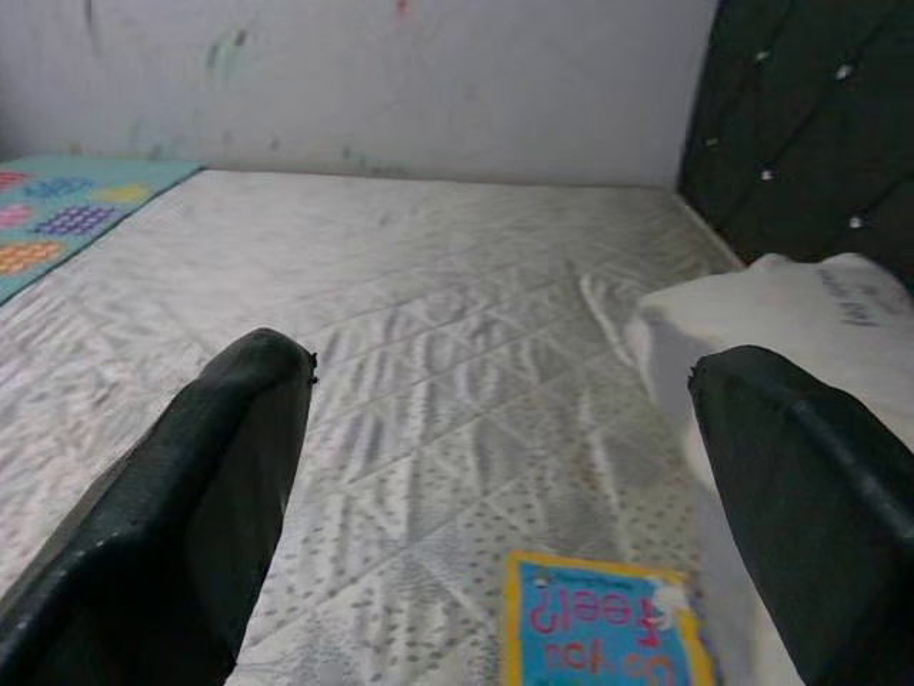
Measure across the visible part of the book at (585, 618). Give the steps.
Physical size ~ 16.8 cm
Opposite edges: (504, 618), (699, 618)
Size in pixels = 699 - 504 = 195 px
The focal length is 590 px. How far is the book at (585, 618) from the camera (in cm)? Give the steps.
Depth = focal length * physical size / size in pixels = 590 * 16.8 / 195 = 50.8 cm
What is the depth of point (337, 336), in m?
0.853
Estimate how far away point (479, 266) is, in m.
1.081
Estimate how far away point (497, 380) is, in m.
0.780
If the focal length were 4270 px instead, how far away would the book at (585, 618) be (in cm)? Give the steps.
Depth = focal length * physical size / size in pixels = 4270 * 16.8 / 195 = 367.9 cm
